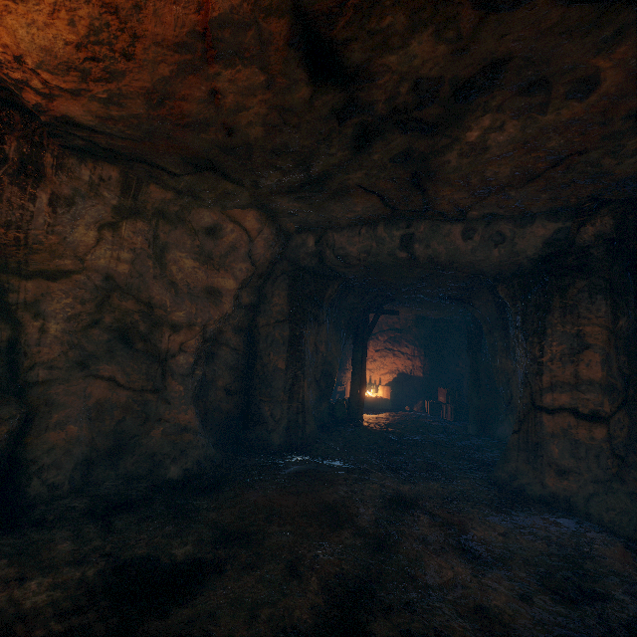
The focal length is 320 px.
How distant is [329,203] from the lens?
6.15m

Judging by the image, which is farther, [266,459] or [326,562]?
[266,459]

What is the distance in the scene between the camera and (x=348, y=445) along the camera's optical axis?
8.41m

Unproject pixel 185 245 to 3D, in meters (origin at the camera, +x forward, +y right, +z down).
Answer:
(6.27, -2.61, -1.44)

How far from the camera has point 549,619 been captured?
9.72 ft

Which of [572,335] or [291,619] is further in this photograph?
[572,335]

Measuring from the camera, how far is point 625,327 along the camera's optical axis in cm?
550

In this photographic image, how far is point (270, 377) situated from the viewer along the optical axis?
7.68 metres

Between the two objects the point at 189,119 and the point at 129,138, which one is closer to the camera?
the point at 189,119

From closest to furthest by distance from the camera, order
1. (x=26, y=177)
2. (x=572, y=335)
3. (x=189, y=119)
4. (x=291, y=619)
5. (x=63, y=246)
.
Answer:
(x=291, y=619) → (x=189, y=119) → (x=26, y=177) → (x=63, y=246) → (x=572, y=335)

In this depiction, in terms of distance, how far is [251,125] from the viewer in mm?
3449

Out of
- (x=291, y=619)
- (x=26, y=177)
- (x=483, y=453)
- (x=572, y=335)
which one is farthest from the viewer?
(x=483, y=453)

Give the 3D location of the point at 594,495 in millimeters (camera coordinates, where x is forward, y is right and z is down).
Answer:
(5066, 4394, 2810)

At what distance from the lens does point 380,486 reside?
5566mm

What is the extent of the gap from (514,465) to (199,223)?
7554mm

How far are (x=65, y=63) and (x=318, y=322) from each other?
23.2 ft

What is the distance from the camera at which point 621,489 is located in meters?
4.96

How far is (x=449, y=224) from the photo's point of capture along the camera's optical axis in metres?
6.49

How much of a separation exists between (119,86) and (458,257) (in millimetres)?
6179

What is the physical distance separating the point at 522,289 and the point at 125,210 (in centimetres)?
786

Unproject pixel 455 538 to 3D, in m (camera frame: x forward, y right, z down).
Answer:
(4.24, 1.82, 2.94)

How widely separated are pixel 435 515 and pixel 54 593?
4627 mm

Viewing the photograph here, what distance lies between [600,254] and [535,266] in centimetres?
112
